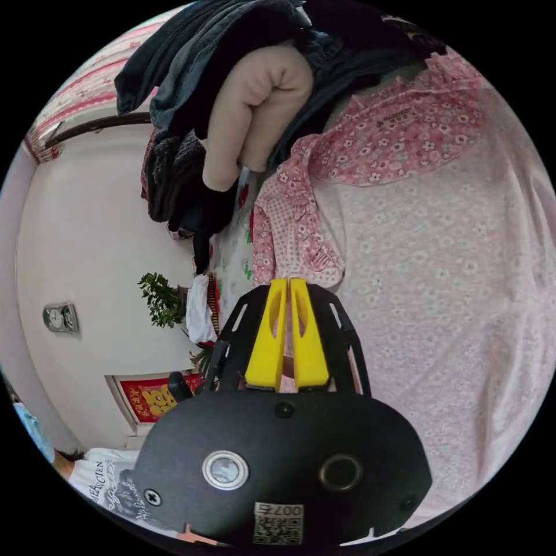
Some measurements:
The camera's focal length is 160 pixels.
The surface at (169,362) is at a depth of 100 cm.
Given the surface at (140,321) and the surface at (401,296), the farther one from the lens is the surface at (140,321).
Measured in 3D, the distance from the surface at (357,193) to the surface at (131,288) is 140 cm.
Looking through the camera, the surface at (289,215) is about 25 cm away.
